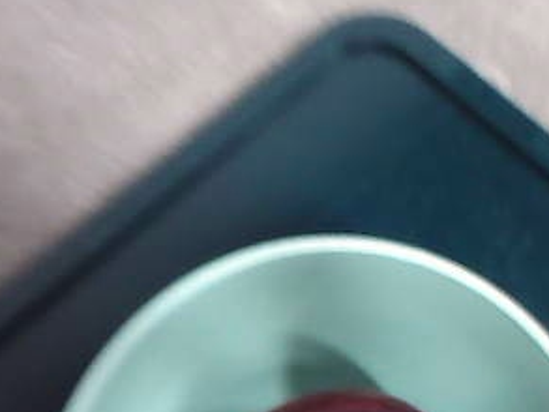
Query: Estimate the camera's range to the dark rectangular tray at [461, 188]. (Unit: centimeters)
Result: Roughly 27.2 cm.
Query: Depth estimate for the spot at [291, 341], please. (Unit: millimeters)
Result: The depth is 225 mm.
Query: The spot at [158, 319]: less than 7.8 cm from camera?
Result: Nope
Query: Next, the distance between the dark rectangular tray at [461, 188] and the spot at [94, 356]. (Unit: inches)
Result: approx 4.9 in
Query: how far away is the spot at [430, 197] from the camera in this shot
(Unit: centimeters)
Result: Around 27.0 cm.
